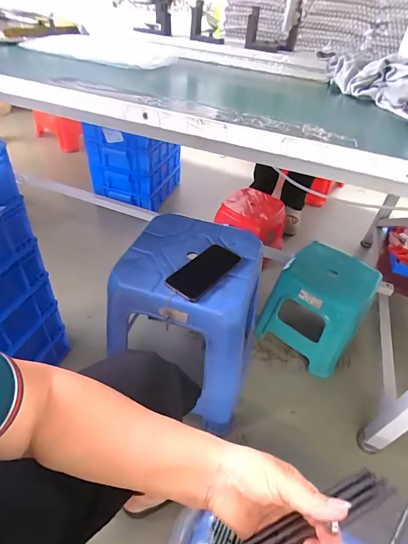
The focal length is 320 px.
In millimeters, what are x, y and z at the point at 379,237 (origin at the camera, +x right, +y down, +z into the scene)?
(756, -150, 1357)

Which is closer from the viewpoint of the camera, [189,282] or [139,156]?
[189,282]

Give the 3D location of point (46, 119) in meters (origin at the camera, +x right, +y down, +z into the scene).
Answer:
(-0.957, -0.924, 1.915)

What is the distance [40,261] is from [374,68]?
2.434 feet

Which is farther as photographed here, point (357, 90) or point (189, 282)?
point (189, 282)

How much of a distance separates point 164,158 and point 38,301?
3.102ft

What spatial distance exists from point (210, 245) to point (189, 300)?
0.183m

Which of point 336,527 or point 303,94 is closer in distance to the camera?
point 336,527

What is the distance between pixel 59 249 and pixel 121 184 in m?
0.462

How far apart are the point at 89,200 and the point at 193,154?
725mm

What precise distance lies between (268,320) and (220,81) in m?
0.652

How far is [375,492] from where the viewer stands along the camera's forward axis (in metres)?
0.311

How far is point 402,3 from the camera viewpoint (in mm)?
669

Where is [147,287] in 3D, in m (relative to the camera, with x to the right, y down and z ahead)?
(-0.108, 0.030, 0.600)

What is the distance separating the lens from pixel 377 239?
54.16 inches

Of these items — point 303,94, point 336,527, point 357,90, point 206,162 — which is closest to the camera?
point 336,527

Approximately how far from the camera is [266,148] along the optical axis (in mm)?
328

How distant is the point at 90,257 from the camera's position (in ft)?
5.133

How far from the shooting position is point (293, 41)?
59.5cm

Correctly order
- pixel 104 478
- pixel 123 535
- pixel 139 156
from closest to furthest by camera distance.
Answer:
pixel 104 478 < pixel 123 535 < pixel 139 156

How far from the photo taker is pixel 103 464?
1.008 feet

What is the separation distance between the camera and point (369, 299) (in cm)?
83.5

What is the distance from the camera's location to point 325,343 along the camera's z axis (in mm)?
895
